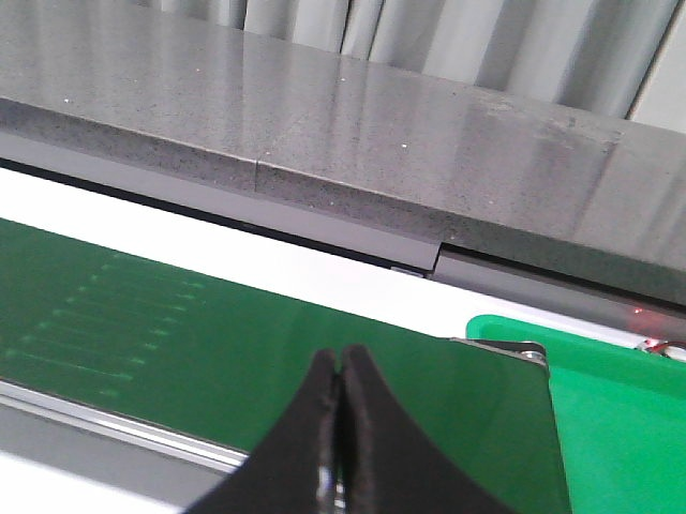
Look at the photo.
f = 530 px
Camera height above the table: 34 cm
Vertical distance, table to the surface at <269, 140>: 9 cm
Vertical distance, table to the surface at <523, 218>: 9 cm
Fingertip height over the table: 25 cm
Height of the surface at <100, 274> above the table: 7 cm
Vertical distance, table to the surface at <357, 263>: 0 cm
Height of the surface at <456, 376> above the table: 7 cm
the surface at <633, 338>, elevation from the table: 0 cm
